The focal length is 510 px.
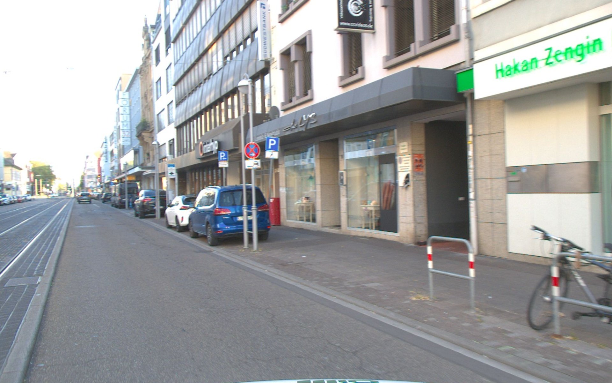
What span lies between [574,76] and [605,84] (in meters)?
0.80

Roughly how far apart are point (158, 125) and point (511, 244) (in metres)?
48.2

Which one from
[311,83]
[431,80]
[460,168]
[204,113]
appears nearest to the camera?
[431,80]

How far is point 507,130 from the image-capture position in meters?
10.1

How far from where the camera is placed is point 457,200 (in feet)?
44.5

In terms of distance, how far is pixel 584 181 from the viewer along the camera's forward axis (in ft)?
28.4

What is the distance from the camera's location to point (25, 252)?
1357 centimetres

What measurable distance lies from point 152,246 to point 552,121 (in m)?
11.4

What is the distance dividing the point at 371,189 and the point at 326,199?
243 centimetres

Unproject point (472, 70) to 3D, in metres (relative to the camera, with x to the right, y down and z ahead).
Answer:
(3.25, -2.27, 10.36)

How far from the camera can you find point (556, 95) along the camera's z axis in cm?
910

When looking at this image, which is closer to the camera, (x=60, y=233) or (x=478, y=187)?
(x=478, y=187)

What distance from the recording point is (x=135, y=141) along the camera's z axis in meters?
72.7

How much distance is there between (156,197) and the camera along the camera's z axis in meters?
31.6

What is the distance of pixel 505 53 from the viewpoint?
9.19 meters

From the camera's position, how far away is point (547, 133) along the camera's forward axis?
9.30 m

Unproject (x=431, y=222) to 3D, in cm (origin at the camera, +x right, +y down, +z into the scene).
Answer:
(309, 83, 1322)

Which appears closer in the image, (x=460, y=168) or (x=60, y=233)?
(x=460, y=168)

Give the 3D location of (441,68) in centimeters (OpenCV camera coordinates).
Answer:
(274, -240, 1080)

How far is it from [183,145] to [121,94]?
40882 millimetres

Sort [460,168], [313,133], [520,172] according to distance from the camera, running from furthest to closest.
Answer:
[313,133], [460,168], [520,172]

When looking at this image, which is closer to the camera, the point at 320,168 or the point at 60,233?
the point at 320,168

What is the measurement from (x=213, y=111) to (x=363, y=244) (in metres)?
20.7
